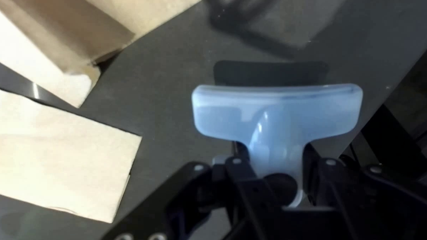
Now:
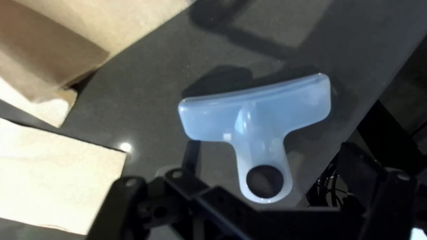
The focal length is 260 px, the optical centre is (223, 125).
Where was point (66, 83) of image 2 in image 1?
[95, 59]
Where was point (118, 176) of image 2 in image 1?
[132, 160]
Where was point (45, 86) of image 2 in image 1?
[78, 60]
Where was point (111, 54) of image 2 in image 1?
[136, 35]
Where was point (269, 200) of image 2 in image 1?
hidden
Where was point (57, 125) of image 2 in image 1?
[76, 105]
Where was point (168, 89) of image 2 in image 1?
[188, 73]
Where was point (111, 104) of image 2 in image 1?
[131, 87]
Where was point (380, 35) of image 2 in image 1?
[399, 28]
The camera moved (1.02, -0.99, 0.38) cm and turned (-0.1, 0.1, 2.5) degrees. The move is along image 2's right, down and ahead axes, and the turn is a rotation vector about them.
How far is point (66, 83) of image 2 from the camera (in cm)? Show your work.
In image 1: (95, 59)
Lens distortion: small
With the camera's turn undone = (95, 59) rotated by (0.1, -0.1, -2.5) degrees = (92, 64)
Disparity in x = 92 - 66 = 26 px
Pixels from centre = 92 - 223 = -131 px
Depth = (focal length · move right - pixels from centre · move ahead) / disparity = (260 · 1.02 - (-131) · 0.38) / 26 = (265.2 - (-49.78)) / 26 = 314.98 / 26 = 12.1 cm
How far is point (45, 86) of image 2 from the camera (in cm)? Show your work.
In image 1: (78, 60)
Lens distortion: small
With the camera's turn undone = (78, 60) rotated by (0.1, -0.1, -2.5) degrees = (75, 66)
Disparity in x = 75 - 45 = 30 px
Pixels from centre = 75 - 223 = -148 px
Depth = (focal length · move right - pixels from centre · move ahead) / disparity = (260 · 1.02 - (-148) · 0.38) / 30 = (265.2 - (-56.24)) / 30 = 321.44 / 30 = 10.7 cm
